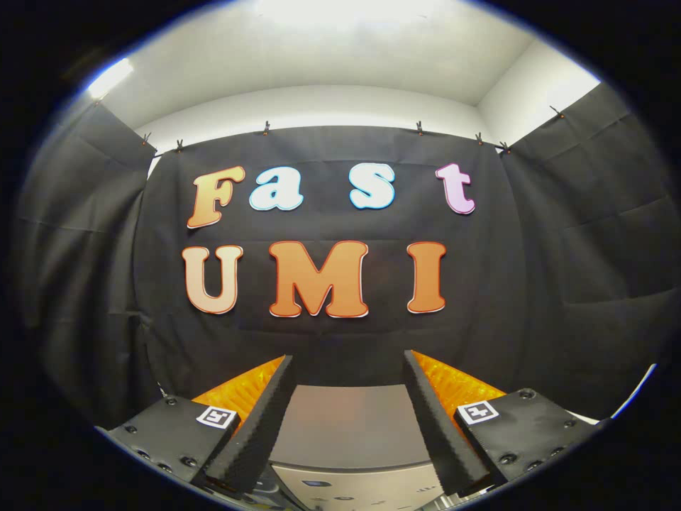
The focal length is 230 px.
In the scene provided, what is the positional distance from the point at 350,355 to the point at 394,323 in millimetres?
216

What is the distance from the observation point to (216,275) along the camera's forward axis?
856 millimetres

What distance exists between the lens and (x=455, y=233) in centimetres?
87.4

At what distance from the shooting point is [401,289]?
0.828m

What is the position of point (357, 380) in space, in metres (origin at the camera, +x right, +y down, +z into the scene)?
(0.063, 0.551, 0.757)

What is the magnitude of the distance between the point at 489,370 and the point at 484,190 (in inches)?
38.51

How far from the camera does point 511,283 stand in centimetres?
80.1

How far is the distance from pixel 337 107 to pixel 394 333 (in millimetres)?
1735

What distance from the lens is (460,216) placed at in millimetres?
891

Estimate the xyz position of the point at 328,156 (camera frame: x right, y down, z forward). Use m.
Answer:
(-0.059, -0.535, 0.984)

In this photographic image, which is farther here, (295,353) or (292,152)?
(292,152)

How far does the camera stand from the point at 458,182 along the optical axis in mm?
924

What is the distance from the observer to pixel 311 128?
1039 mm

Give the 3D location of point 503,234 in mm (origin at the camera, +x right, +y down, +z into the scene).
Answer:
(741, -115, 846)

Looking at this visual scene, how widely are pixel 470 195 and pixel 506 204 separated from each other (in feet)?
0.683

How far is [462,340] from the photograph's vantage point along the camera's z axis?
77.4cm

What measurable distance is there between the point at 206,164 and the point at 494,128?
6.981 feet

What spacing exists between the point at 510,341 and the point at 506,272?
1.212 ft

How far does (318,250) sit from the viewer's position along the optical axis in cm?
86.4
